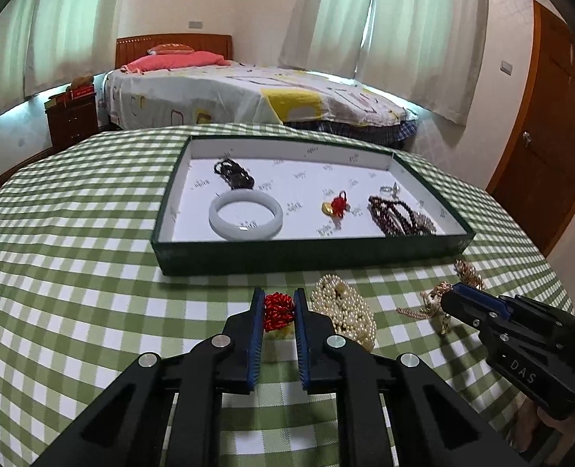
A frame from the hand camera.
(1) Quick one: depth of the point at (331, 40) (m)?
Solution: Approx. 1.432 m.
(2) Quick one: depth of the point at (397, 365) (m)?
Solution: Approx. 0.061 m.
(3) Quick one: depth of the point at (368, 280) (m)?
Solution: Approx. 0.193 m.
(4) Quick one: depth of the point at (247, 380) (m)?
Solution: Approx. 0.058 m.
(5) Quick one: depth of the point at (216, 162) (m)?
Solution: Approx. 0.286 m.
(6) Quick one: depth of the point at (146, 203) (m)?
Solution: Approx. 0.220 m.
